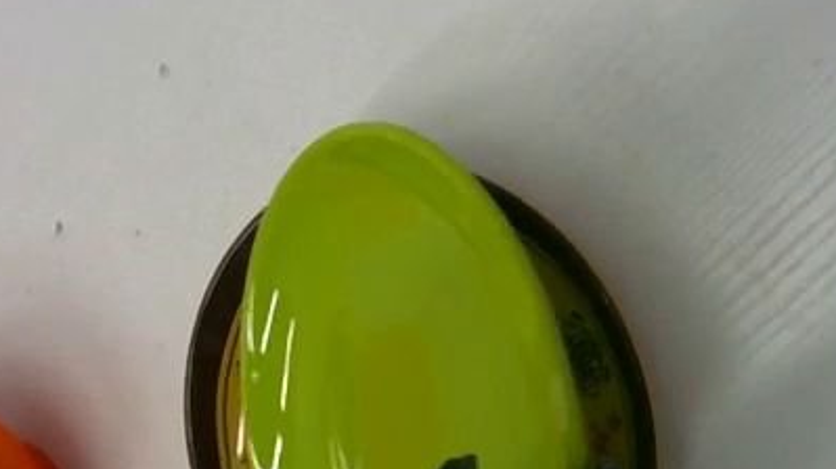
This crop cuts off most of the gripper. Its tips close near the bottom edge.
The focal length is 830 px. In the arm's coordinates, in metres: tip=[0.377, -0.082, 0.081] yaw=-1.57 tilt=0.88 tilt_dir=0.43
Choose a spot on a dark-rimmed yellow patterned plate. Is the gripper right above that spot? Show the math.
Dark-rimmed yellow patterned plate: pixel (610, 365)
Spot straight below the gripper: (560, 443)
Gap right in the picture ≈ -0.006 m (measured in the arm's xy plane; from this camera angle, the point appears right of the landing spot)
Gap up in the picture ≈ 0.011 m
Picture right, in the arm's axes = (cos(yaw), sin(yaw)) = (cos(-1.57), sin(-1.57)) = (0.001, -1.000)
Picture up, in the arm's axes = (-sin(yaw), cos(yaw)) = (1.000, 0.001)
Move = gap right × picture right + gap up × picture up = -0.006 × (0.001, -1.000) + 0.011 × (1.000, 0.001) = (0.011, 0.006) m
Target = tip + move = (0.377, -0.082) + (0.011, 0.006) = (0.388, -0.076) m
Length of the move = √(0.011² + 0.006²) = 0.013 m
Lined up (within 0.02 m)? 0.013 < 0.02, so yes
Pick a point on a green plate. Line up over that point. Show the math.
Green plate: pixel (394, 407)
Spot straight below the gripper: (560, 443)
Gap right in the picture ≈ -0.057 m
Gap up in the picture ≈ -0.001 m
Picture right, in the arm's axes = (cos(yaw), sin(yaw)) = (cos(-1.57), sin(-1.57)) = (0.001, -1.000)
Picture up, in the arm's axes = (-sin(yaw), cos(yaw)) = (1.000, 0.001)
Move = gap right × picture right + gap up × picture up = -0.057 × (0.001, -1.000) + (-0.001) × (1.000, 0.001) = (-0.001, 0.057) m
Target = tip + move = (0.377, -0.082) + (-0.001, 0.057) = (0.376, -0.025) m
Length of the move = √((-0.001)² + 0.057²) = 0.057 m
Lined up before the move (within 0.02 m)? 0.057 ≥ 0.02, so no
